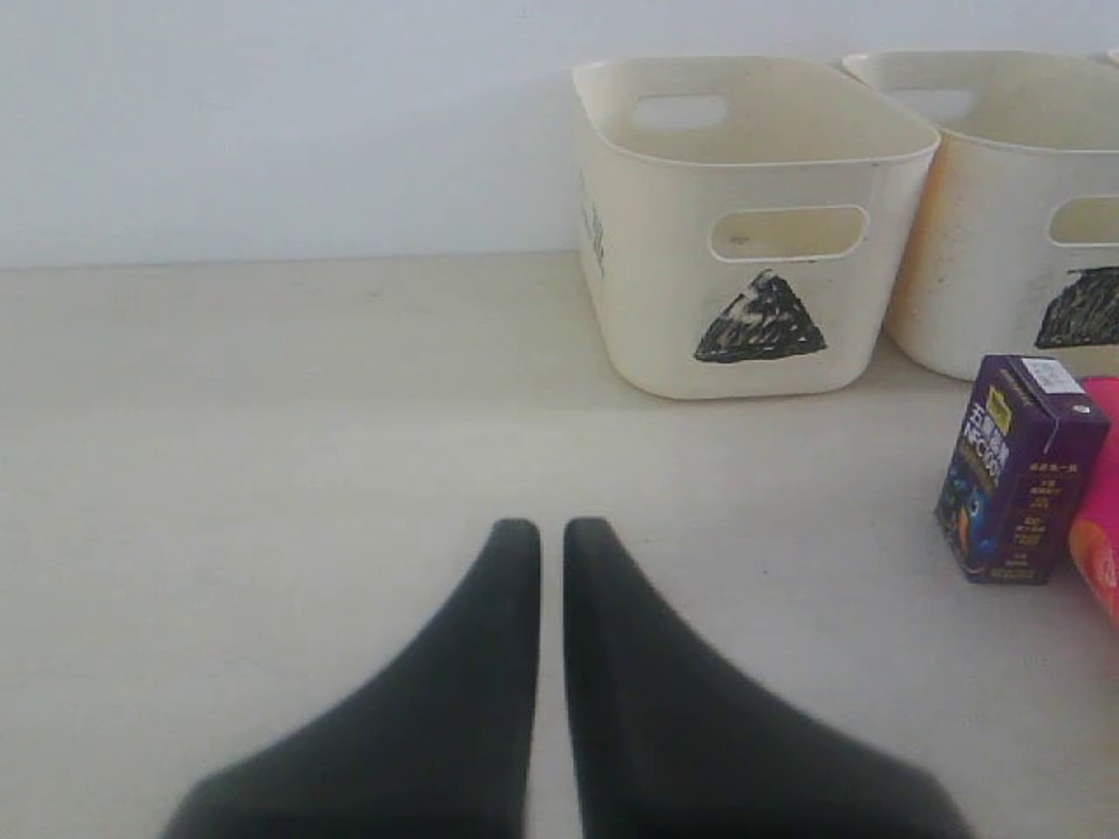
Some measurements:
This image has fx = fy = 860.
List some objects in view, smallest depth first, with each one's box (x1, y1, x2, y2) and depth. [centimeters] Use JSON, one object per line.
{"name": "dark purple box", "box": [935, 355, 1110, 584], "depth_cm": 33.0}
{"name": "red object", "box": [1070, 378, 1119, 626], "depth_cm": 33.6}
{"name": "white plastic bin", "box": [844, 52, 1119, 379], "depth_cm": 45.8}
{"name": "white plastic bin", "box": [573, 58, 939, 399], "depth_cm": 49.0}

